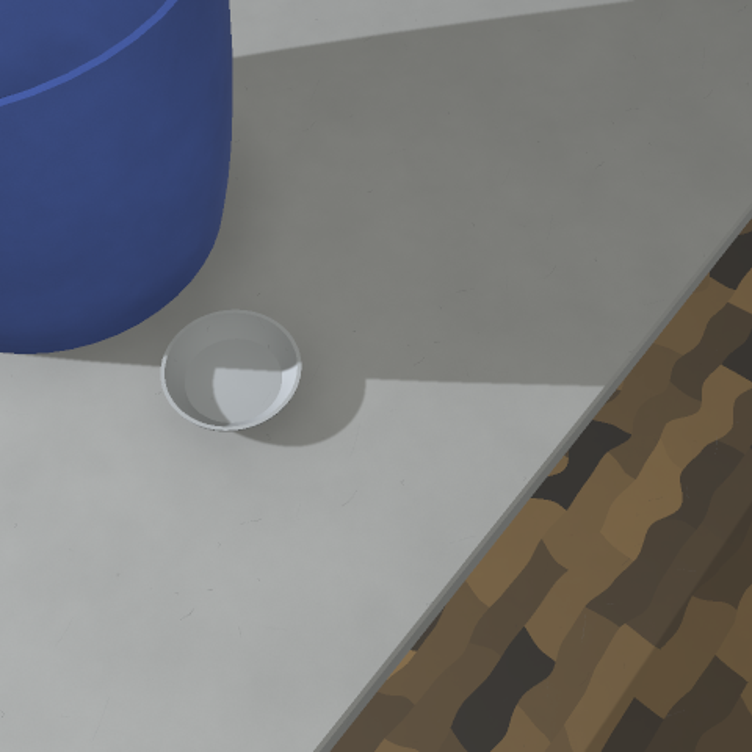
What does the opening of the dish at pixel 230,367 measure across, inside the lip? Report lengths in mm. 69 millimeters
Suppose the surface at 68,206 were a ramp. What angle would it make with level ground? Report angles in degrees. 87 degrees
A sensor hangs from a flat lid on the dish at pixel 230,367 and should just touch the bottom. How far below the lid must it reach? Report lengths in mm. 12 millimeters
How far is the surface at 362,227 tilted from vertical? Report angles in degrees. 90 degrees
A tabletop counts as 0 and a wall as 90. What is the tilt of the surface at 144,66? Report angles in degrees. 89 degrees
